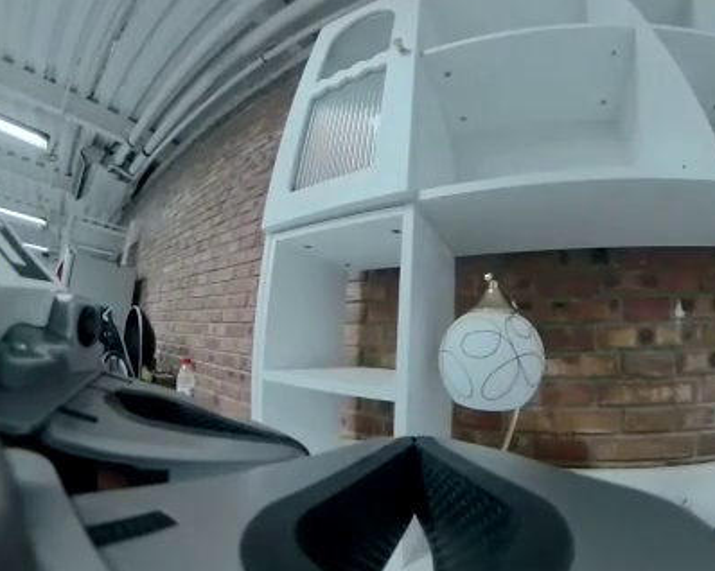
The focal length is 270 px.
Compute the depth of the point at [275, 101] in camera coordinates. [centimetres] 135.2 centimetres
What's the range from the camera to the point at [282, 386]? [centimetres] 48.3 centimetres
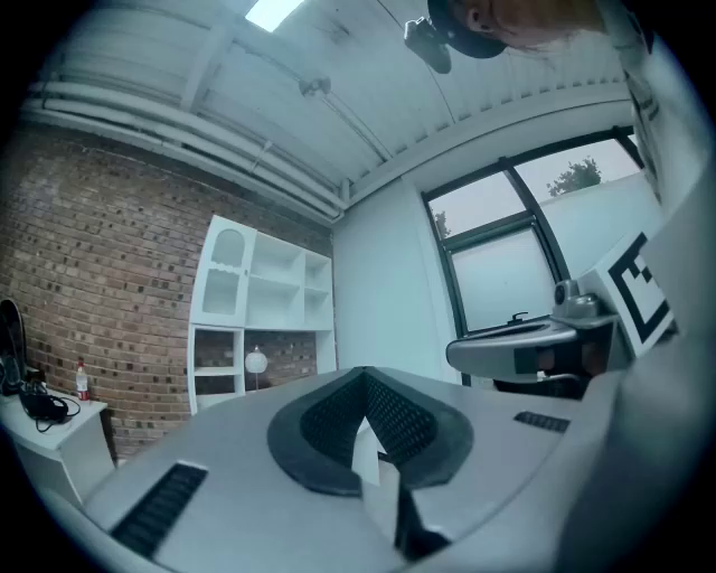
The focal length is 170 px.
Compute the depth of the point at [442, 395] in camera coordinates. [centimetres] 6.6 centimetres
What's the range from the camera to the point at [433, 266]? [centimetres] 123.2 centimetres
